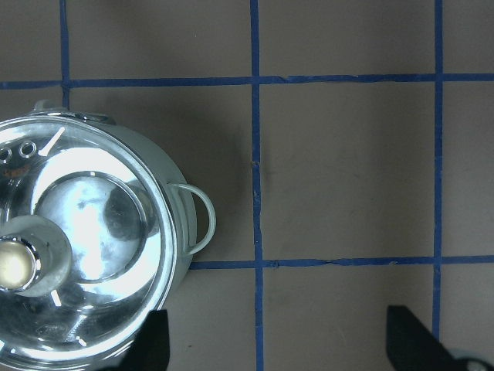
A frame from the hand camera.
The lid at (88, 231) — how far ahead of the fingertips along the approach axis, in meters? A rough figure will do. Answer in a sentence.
Along the gripper's pointing direction, the lid at (88, 231) lies ahead of the fingertips by 0.26 m.
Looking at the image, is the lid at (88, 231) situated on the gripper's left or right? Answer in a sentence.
Horizontally, the lid at (88, 231) is offset from the gripper to the left.
